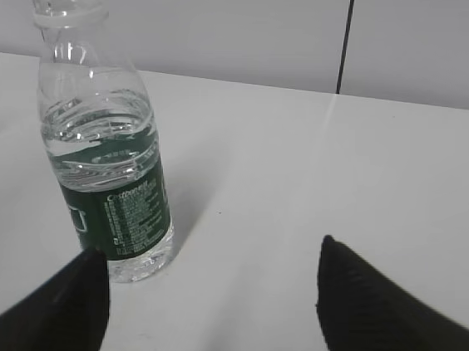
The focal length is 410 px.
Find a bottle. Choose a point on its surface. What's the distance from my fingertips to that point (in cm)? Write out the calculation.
Where the fingertips would meet: pixel (213, 265), depth ≈ 12.1 cm
Bottle: pixel (107, 187), depth ≈ 20.8 cm
Ahead = object depth − fingertip depth = 20.8 − 12.1 = 8.7 cm
Right of the fingertips ≈ -5.4 cm
Down from the fingertips ≈ -2.2 cm
Straight-line distance = √(ahead² + right² + down²) = √(8.7² + (-5.4)² + (-2.2)²) = 10.5 cm
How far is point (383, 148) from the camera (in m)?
0.369
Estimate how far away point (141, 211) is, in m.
0.225
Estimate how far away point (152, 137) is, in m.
0.219
